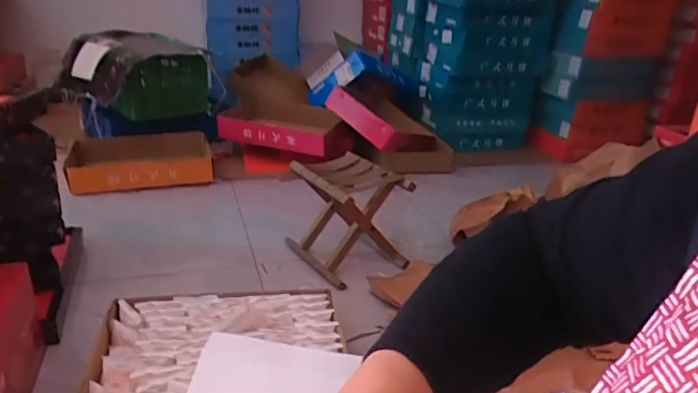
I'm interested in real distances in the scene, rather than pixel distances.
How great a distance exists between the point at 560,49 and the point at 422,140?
72.3 centimetres

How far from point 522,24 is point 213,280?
169.9 cm

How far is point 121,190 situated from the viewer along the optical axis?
1705 mm

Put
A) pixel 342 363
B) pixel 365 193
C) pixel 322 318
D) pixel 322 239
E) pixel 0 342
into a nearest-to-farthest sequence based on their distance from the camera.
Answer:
pixel 342 363 → pixel 0 342 → pixel 322 318 → pixel 365 193 → pixel 322 239

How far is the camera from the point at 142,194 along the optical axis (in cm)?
173.4

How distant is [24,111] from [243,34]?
1369mm

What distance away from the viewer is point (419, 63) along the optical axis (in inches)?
95.26

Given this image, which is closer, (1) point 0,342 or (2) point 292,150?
(1) point 0,342

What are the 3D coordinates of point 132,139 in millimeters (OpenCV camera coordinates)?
(-820, -215, 1967)

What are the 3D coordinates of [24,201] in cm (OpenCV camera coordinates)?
(-65.3, 1.1, 104.8)

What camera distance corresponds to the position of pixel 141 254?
56.98 inches

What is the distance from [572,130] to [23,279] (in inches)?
84.84

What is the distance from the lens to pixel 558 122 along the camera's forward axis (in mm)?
2276

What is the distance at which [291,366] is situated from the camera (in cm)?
37.3

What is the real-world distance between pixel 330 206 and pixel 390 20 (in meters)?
1.49

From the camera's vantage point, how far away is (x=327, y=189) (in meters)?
1.25

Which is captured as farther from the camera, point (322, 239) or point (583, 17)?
point (583, 17)

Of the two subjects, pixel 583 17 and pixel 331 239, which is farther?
pixel 583 17

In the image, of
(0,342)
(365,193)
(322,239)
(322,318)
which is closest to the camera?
(0,342)

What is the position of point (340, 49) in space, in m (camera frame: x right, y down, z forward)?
(-0.034, -0.610, 2.157)

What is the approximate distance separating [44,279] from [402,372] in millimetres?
1108

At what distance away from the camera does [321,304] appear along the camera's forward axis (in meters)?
1.11

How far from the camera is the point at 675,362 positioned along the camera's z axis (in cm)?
18.6
